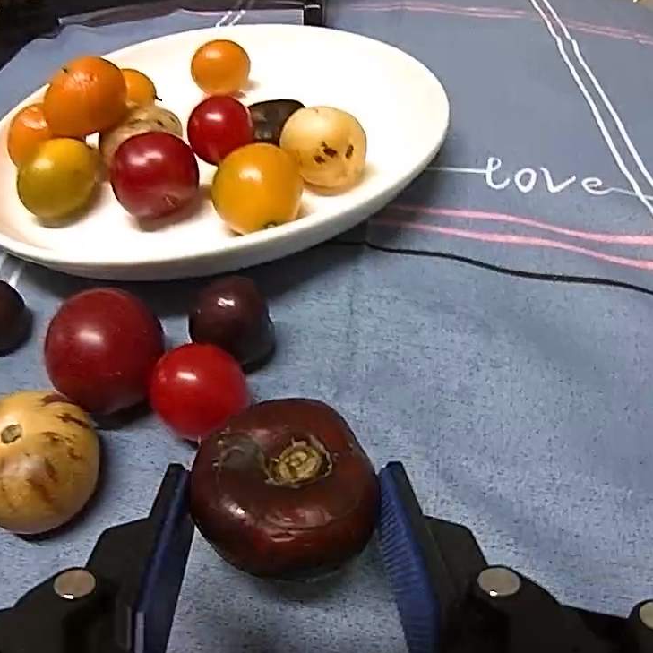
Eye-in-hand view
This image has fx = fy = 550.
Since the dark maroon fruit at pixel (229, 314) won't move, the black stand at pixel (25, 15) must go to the right in the image to meet it.
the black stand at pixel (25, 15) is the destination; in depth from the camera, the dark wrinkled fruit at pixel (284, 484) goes farther
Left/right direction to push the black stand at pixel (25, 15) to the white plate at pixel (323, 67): right.
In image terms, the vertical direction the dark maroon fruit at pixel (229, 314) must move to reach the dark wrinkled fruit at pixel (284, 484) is down.
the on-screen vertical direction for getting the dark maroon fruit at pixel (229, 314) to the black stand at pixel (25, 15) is up
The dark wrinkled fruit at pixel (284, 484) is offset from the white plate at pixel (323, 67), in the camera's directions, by 2.3 centimetres left, 20.2 centimetres down and 21.1 centimetres back.
